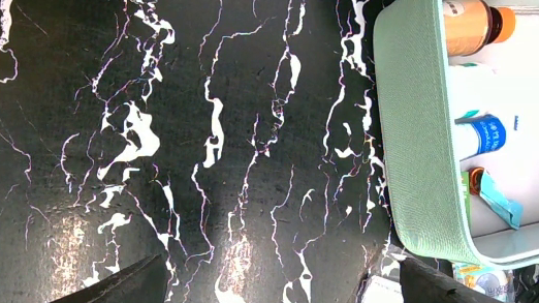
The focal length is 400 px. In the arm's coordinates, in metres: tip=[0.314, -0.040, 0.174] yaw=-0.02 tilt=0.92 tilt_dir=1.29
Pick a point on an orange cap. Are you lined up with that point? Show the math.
Orange cap: at (507, 14)
Spot straight below the gripper: (212, 239)
Offset right in the image: about 0.235 m
Offset up in the image: about 0.190 m
Image right, in the arm's axes = (cos(yaw), sin(yaw)) = (cos(-0.02), sin(-0.02)) = (1.000, -0.020)
Image up, in the arm's axes = (-sin(yaw), cos(yaw)) = (0.020, 1.000)
Move = offset right * image right + offset up * image up = 0.235 * (1.000, -0.020) + 0.190 * (0.020, 1.000) = (0.239, 0.185) m
New position = tip + move = (0.314, -0.040) + (0.239, 0.185) = (0.553, 0.145) m
Length of the move = sqrt(0.239^2 + 0.185^2) = 0.302 m
Lined up (within 0.02 m)? 0.302 >= 0.02, so no
